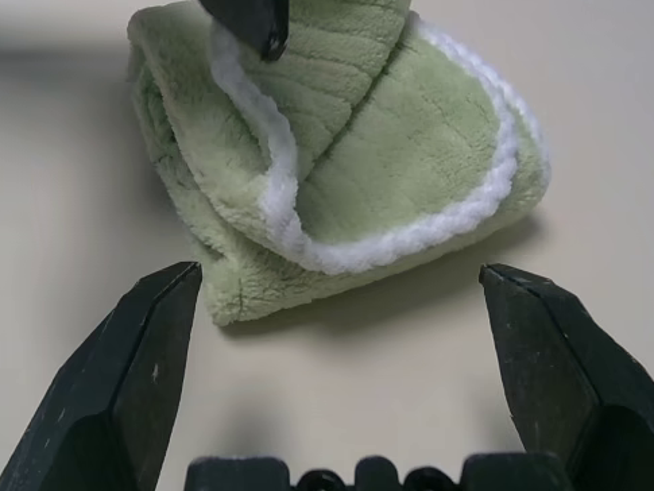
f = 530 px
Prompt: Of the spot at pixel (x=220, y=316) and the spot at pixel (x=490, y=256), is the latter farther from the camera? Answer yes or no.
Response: Yes.

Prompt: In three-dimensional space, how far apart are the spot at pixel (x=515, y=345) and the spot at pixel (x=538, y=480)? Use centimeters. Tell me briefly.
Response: 4.3 cm

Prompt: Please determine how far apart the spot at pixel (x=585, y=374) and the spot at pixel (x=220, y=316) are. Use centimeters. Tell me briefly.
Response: Around 9.7 cm, point to point.

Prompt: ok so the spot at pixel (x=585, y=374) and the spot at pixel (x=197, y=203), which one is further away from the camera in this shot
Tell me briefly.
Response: The spot at pixel (x=197, y=203), I'd say.

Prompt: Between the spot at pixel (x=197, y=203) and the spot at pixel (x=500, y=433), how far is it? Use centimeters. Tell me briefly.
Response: I get 11.0 cm.

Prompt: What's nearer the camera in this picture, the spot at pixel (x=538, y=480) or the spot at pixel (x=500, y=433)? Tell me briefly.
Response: Should be the spot at pixel (x=538, y=480).

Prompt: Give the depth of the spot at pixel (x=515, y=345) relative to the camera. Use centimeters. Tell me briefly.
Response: Maybe 10.3 cm.

